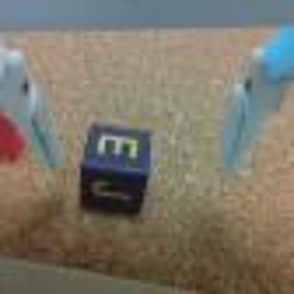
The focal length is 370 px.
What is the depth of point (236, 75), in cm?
33.0
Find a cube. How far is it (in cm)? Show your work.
Pixel: (117, 169)
Edges: (109, 207), (120, 130)
Size in pixels = sqrt((120 - 109)**2 + (207 - 130)**2) = 78 px
Physical size ~ 4.2 cm
Distance from the camera = focal length * physical size / size in pixels = 370 * 4.2 / 78 = 19.9 cm
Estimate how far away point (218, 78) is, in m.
0.32
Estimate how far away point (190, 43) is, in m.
0.36
